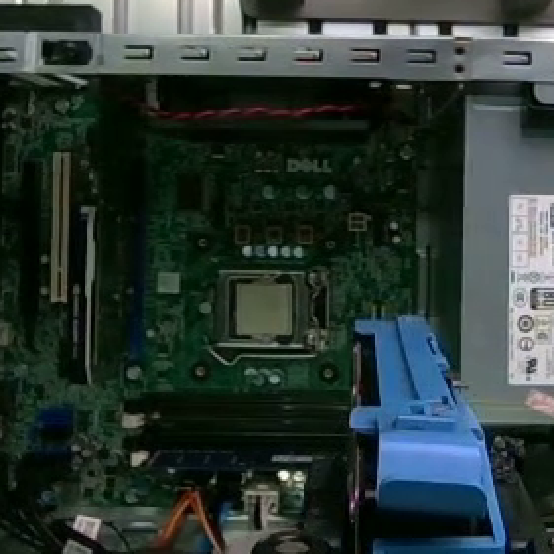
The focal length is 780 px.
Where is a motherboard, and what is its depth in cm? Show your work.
Pixel: (198, 259)
Edge pixels: (1, 294), (414, 307)
Size in pixels = √((414 - 1)² + (307 - 294)²) = 413 px
Real size ≈ 24.1 cm
Depth = focal length · real size / size in pixels = 780 · 24.1 / 413 = 45.5 cm
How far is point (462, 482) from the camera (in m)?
0.12
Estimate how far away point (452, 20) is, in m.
0.47
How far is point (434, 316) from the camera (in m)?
0.44
